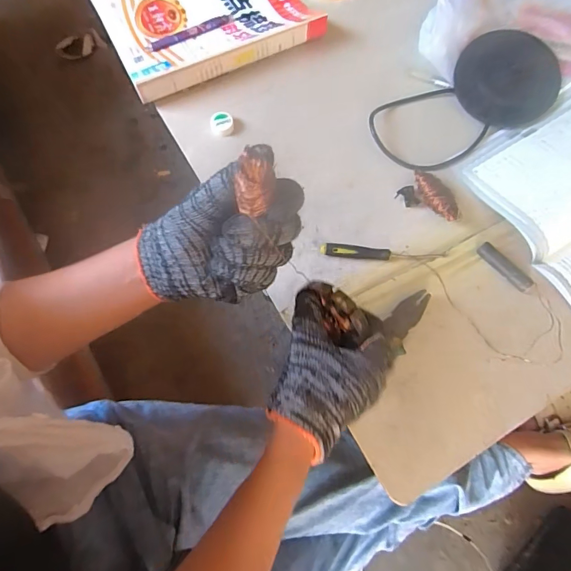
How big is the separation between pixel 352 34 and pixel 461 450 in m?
0.614

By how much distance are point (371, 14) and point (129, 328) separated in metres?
0.825

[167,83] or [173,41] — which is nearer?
[167,83]

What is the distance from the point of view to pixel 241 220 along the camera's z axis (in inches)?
10.27

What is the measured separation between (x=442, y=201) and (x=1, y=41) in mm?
1370

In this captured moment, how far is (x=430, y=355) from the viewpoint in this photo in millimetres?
481

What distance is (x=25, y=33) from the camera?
1.169 metres

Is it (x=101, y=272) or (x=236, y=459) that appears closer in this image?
(x=101, y=272)

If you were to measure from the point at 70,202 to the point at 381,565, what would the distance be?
1.112 m

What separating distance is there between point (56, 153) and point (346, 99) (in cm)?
90.1

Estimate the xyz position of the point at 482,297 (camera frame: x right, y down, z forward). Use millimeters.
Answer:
(245, 15, 499)

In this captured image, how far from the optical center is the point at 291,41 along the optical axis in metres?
0.602

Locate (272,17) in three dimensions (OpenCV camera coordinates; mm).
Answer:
(-20, -414, 620)

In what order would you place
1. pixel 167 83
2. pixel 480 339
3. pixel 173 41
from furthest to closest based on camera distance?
pixel 173 41, pixel 167 83, pixel 480 339

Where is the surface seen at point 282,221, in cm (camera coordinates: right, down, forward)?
(-0.2, -4.2, 26.4)

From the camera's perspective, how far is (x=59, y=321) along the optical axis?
327 millimetres

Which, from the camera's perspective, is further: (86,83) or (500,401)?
(86,83)

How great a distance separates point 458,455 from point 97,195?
3.349 ft

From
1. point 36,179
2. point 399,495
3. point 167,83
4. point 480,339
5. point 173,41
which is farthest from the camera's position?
point 36,179

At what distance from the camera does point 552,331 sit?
1.522 feet

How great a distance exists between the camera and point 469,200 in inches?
21.06

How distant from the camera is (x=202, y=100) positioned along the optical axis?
22.97 inches

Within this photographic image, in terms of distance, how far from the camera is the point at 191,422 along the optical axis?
18.77 inches
